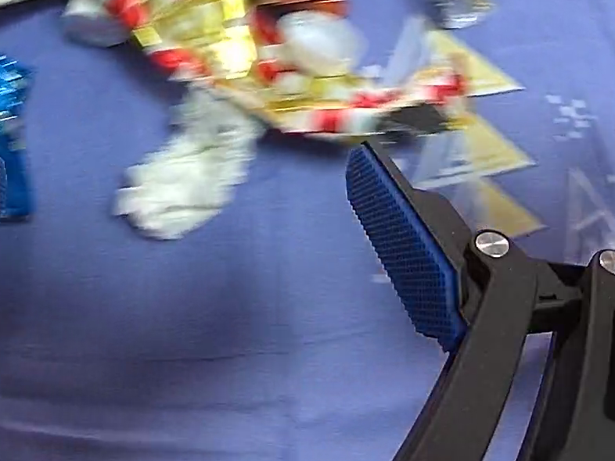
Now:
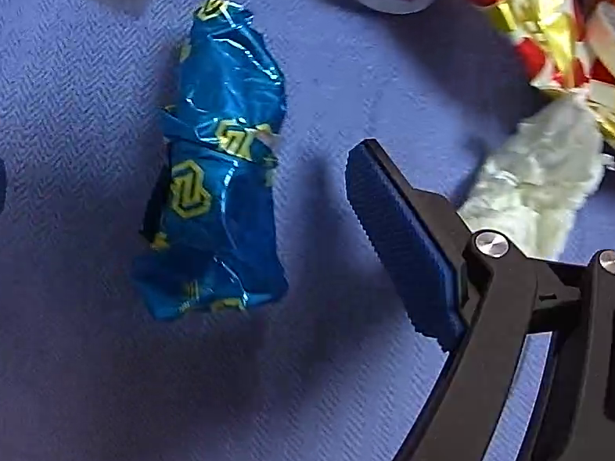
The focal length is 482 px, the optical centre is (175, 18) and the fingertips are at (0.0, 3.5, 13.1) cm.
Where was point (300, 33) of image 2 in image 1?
[53, 65]
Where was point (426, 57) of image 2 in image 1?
[135, 71]
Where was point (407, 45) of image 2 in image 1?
[123, 65]
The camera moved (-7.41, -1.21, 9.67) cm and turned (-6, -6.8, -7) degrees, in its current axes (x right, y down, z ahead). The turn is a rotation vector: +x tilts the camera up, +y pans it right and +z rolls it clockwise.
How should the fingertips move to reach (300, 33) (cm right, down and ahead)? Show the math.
In image 1: (53, 65)
Lens distortion: small
Without the rotation = (53, 65) rotated by (6, 6.8, 7) degrees = (111, 3)
Shift in x = 111 − 300 = -189 px
Pixels from centre = 111 − 175 = -64 px
Depth = (focal length × move right − pixels from centre × move ahead) / shift = (482 × (-7.41) − (-64) × 9.67) / (-189) = (-3571.62 − (-618.88)) / (-189) = -2952.74 / (-189) = 15.6 cm
Right of the camera = (x − centre x) × depth / focal length = (300 − 175) × 15.6 / 482 = 4.0 cm
Down from the camera = (y − centre y) × depth / focal length = (33 − 18) × 15.6 / 482 = 0.5 cm
From the fingertips = (right, down, depth) − fingertips = (4.0, 0.5, 15.6) − (0.0, 3.5, 13.1) = (4.0, -3.0, 2.5) cm
Is that point where the fingertips would close? no
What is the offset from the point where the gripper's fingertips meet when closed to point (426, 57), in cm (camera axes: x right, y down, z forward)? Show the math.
In image 1: (135, 71)
Lens distortion: too large to triangulate
Depth by eye ≈ 14.4 cm
Right of the camera ≈ 8.3 cm
Down from the camera ≈ 1.3 cm
From the fingertips = (right, down, depth) − fingertips = (8.3, 1.3, 14.4) − (0.0, 3.5, 13.1) = (8.3, -2.2, 1.3) cm
Is that point where the fingertips would close? no
